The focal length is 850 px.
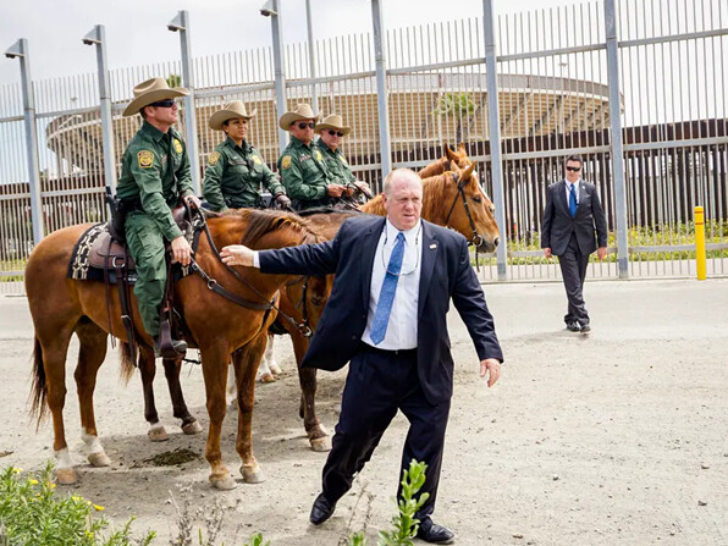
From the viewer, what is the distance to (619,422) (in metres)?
6.82

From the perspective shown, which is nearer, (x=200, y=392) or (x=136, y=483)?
(x=136, y=483)

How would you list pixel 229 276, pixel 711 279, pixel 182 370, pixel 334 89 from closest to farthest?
pixel 229 276, pixel 182 370, pixel 711 279, pixel 334 89

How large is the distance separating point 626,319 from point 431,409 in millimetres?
7728

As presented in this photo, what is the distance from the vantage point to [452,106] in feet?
58.1

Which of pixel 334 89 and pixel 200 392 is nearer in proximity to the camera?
pixel 200 392

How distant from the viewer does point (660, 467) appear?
5.67 meters

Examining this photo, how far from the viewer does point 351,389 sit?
4.63 metres

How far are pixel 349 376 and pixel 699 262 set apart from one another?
1198 cm

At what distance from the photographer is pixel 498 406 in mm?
7615

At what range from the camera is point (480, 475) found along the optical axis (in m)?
5.76

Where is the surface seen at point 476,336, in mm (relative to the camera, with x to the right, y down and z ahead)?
(620, 348, 4642)

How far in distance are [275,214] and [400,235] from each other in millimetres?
1599

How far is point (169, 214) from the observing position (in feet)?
19.1

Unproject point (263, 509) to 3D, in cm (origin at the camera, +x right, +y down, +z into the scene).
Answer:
(-63, 148, 531)

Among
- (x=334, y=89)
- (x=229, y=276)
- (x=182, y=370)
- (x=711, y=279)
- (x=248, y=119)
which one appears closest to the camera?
(x=229, y=276)

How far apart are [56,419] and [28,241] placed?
17.1 m

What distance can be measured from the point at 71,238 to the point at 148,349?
1.06 m

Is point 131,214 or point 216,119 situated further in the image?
point 216,119

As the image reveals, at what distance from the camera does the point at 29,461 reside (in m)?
6.74

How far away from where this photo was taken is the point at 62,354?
6.52 meters

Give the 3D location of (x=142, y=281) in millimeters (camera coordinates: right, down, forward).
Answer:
(-1517, 59, 5850)

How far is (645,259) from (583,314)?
652 centimetres
